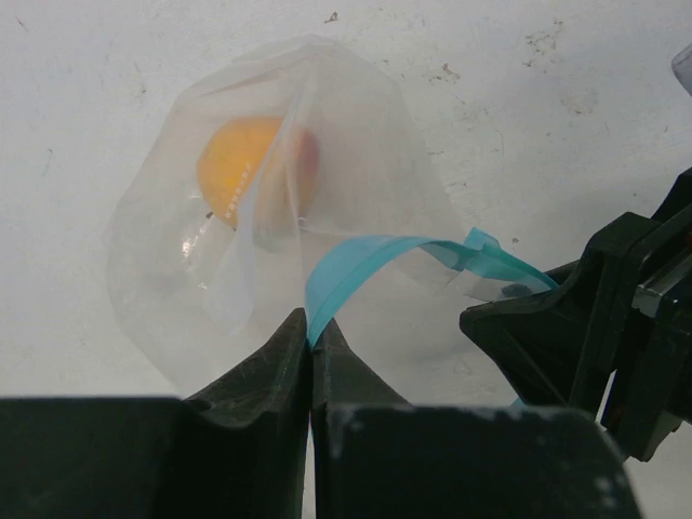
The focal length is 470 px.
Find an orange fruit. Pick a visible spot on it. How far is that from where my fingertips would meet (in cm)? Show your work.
Where the fingertips would meet: pixel (314, 318), depth: about 14.9 cm
Orange fruit: pixel (236, 150), depth: about 29.1 cm
Ahead = object depth - fingertip depth = 29.1 - 14.9 = 14.2 cm
Right of the fingertips: about -5.3 cm
Down from the fingertips: about -8.8 cm
Total distance = sqrt(ahead^2 + right^2 + down^2) = sqrt(14.2^2 + (-5.3)^2 + (-8.8)^2) = 17.5 cm
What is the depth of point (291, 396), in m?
0.086
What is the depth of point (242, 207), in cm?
29.5
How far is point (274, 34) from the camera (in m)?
0.358
